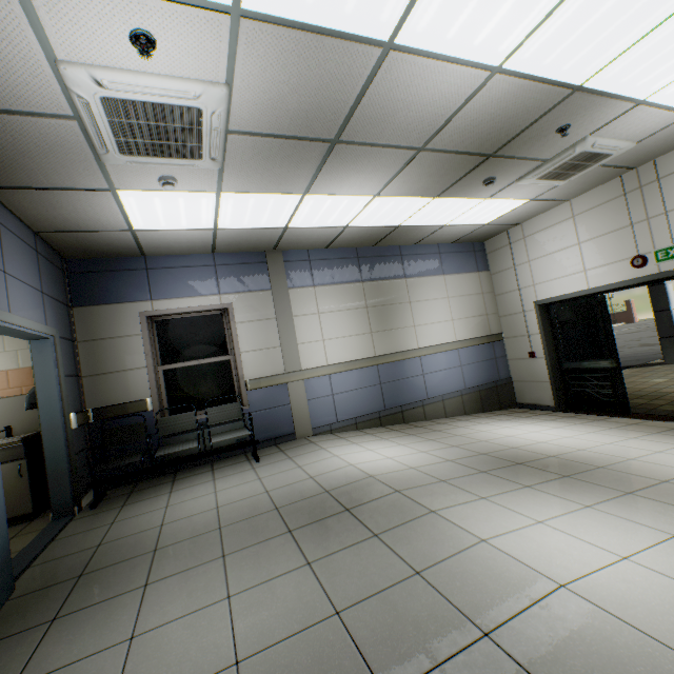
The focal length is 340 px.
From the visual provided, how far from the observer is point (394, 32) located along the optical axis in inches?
86.4

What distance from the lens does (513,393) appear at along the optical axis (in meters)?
7.67

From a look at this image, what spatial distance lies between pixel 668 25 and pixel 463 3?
69.8 inches

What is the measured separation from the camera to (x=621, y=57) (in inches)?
108

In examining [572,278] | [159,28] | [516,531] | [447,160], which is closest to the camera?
[159,28]

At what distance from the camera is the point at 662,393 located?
6723 mm

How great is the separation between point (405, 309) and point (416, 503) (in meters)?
4.63

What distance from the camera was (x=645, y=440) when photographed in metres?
4.20

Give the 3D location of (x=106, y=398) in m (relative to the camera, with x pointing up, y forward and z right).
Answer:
(-0.88, 4.81, -3.28)

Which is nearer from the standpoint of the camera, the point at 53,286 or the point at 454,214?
the point at 53,286

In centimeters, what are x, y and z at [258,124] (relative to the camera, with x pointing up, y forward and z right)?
(176, 280, -65)

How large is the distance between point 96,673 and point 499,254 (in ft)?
27.4

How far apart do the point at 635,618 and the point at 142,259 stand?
6.15 meters

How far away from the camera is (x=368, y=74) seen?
2479 mm

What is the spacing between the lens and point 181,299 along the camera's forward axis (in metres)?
5.32

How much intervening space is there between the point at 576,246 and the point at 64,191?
746 cm

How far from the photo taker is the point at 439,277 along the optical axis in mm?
7281

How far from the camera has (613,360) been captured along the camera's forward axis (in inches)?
233

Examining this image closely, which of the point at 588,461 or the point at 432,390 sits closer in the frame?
the point at 588,461

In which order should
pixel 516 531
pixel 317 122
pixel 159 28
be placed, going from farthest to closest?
pixel 317 122 → pixel 516 531 → pixel 159 28

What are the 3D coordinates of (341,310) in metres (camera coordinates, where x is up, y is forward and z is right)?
(0.50, 6.33, 0.09)

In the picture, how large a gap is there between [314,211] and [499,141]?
233 centimetres

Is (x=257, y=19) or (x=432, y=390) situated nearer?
(x=257, y=19)
